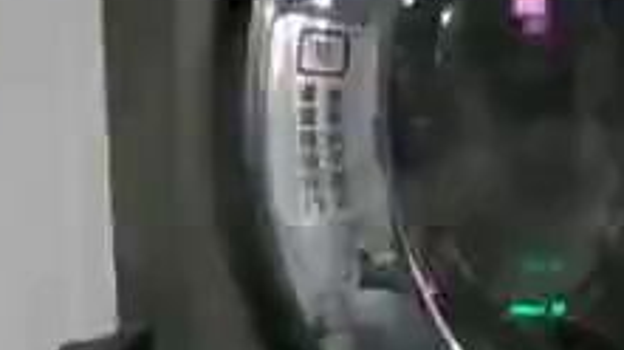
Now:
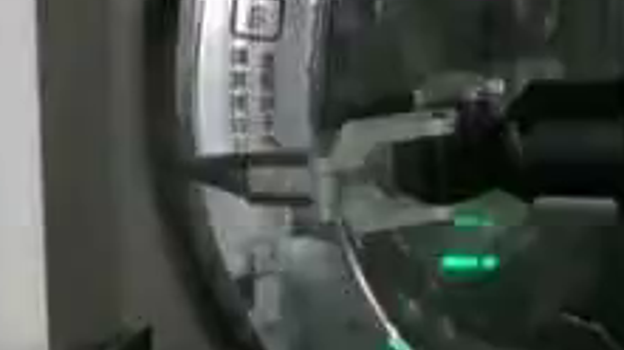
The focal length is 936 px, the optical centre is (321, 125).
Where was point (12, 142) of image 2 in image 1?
[73, 215]
